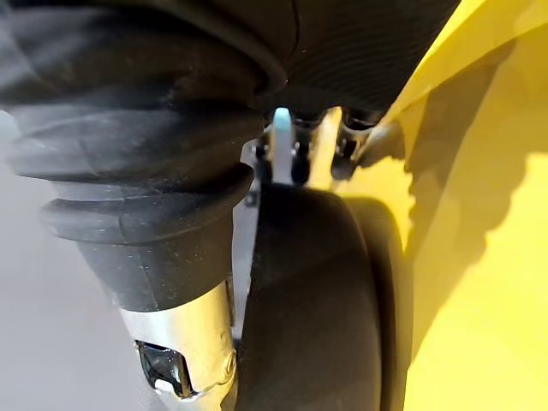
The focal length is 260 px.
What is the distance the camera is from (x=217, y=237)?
68 mm

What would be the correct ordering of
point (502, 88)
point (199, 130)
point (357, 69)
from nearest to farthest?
point (199, 130), point (357, 69), point (502, 88)

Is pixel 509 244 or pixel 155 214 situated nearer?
pixel 155 214

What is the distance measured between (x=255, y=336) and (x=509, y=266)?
0.096 m

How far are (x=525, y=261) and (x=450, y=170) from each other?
47 mm

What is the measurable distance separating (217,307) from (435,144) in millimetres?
125

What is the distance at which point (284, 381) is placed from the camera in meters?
0.100

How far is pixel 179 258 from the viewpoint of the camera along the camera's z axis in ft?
0.205

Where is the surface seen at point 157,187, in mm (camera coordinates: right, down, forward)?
(-22, -6, 53)

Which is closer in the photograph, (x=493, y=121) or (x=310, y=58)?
(x=310, y=58)

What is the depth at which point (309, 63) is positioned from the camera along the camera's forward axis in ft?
0.215

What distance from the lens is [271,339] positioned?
10.1 cm

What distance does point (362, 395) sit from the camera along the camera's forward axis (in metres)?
0.110

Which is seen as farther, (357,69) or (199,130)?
(357,69)

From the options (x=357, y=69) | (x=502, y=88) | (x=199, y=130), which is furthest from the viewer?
(x=502, y=88)

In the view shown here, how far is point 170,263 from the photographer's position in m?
0.062

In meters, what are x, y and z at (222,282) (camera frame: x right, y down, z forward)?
(-0.013, 0.020, 0.077)

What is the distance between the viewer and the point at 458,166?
4.50 inches

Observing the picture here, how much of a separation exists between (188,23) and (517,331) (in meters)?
0.131

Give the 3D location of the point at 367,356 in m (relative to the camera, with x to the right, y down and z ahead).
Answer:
(0.043, 0.061, 0.112)

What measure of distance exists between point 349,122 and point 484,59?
0.058 m

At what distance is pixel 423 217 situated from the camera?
0.130 metres
